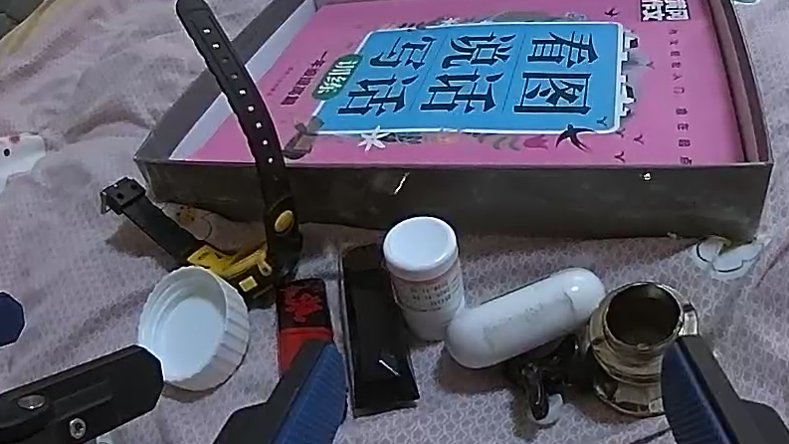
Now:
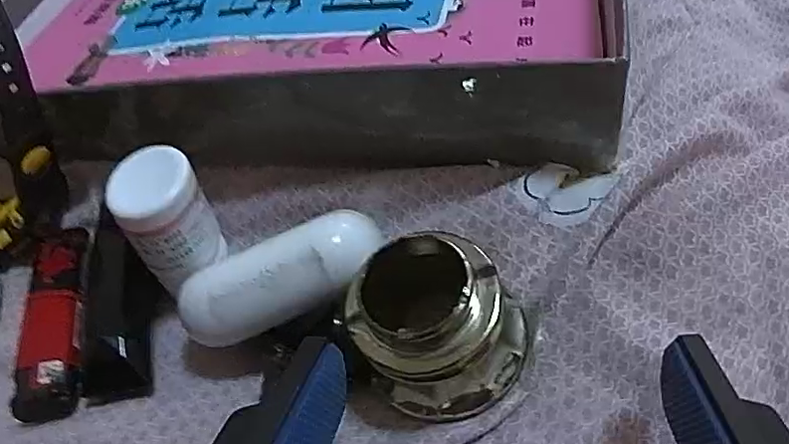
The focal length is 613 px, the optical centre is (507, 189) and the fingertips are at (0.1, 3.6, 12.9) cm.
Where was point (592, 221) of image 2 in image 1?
[748, 275]
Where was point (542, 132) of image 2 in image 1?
[708, 213]
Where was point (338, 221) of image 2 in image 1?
[573, 275]
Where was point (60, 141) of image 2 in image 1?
[298, 206]
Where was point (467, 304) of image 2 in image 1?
[679, 330]
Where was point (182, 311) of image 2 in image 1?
[454, 340]
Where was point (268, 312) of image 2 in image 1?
[529, 339]
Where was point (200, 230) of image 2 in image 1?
[457, 281]
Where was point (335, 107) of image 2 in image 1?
[549, 192]
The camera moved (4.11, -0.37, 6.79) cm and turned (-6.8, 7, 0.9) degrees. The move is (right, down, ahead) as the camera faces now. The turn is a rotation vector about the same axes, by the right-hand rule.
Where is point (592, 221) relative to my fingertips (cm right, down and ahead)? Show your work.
Match in image 1: (748, 275)
Lens distortion: too large to triangulate
Estimated depth ≈ 16.7 cm
Right of the camera = (x − centre x) × depth ÷ focal length = (592 − 507) × 16.7 ÷ 613 = 2.3 cm
Down from the camera = (y − centre y) × depth ÷ focal length = (221 − 189) × 16.7 ÷ 613 = 0.9 cm
From the fingertips = (right, down, depth) − fingertips = (2.3, 0.9, 16.7) − (0.1, 3.6, 12.9) = (2.2, -2.7, 3.8) cm
Would the fingertips close on that exact spot? no
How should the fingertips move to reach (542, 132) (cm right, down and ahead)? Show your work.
Match in image 1: (708, 213)
Lens distortion: too large to triangulate
Estimated depth ≈ 17.3 cm
Right of the camera = (x − centre x) × depth ÷ focal length = (542 − 507) × 17.3 ÷ 613 = 1.0 cm
Down from the camera = (y − centre y) × depth ÷ focal length = (132 − 189) × 17.3 ÷ 613 = -1.6 cm
From the fingertips = (right, down, depth) − fingertips = (1.0, -1.6, 17.3) − (0.1, 3.6, 12.9) = (0.9, -5.2, 4.4) cm
Would the fingertips close on that exact spot? no
